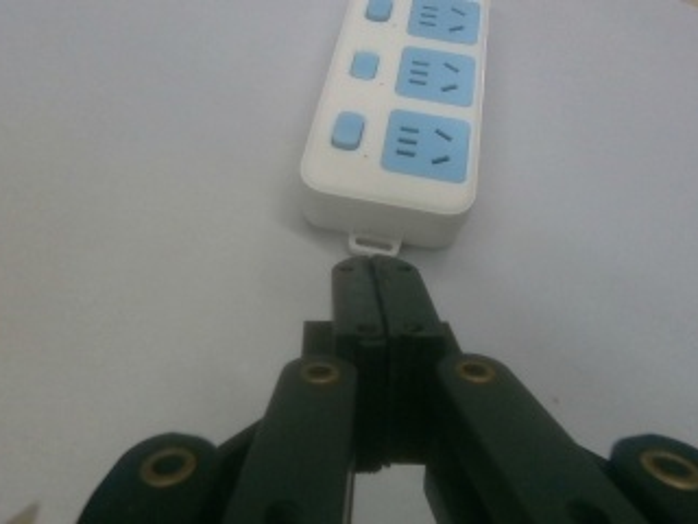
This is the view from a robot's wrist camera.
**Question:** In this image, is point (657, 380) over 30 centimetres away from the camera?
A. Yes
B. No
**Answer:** B.

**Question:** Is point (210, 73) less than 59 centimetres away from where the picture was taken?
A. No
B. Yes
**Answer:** B.

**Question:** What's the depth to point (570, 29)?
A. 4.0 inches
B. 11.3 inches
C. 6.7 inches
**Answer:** B.

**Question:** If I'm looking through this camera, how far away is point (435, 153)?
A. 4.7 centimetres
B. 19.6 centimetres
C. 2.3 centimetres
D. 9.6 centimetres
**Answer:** B.

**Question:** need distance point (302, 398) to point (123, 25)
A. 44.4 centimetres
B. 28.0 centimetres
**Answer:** B.

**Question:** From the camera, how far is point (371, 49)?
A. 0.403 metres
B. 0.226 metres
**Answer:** B.

